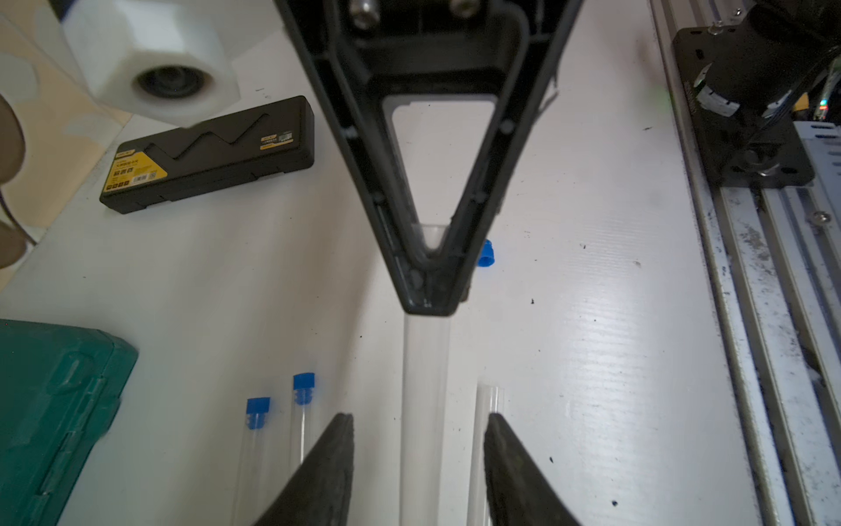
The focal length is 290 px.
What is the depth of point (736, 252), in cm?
23.3
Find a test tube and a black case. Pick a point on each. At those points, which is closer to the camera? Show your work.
Test tube: pixel (249, 472), depth ≈ 21.7 cm
Black case: pixel (246, 145), depth ≈ 32.9 cm
Comparison: 21.7 < 32.9
Answer: test tube
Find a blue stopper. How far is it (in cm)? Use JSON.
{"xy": [258, 404], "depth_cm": 22.7}
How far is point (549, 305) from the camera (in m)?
0.236
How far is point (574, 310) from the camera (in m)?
0.232
